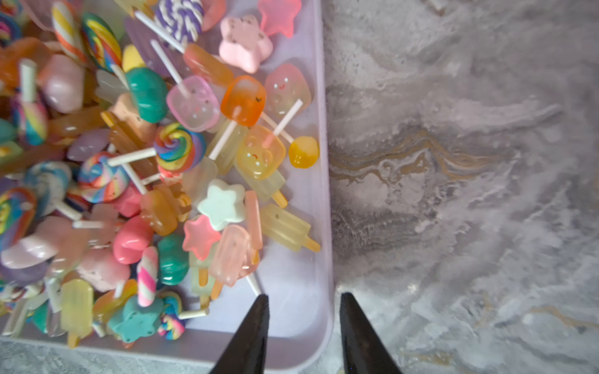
Q1. how far is it the spot at pixel (465, 320) to the spot at pixel (237, 279)
In cm, please. Answer in JSON.
A1. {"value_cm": 11.7}

Q2. Tell me how far into the scene the spot at pixel (372, 223) sits, measured from the camera. In cm, please. Answer in JSON.
A2. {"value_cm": 11.2}

Q3. Is distance camera to the spot at pixel (377, 286) smaller than 8cm? Answer in JSON.
A3. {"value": false}

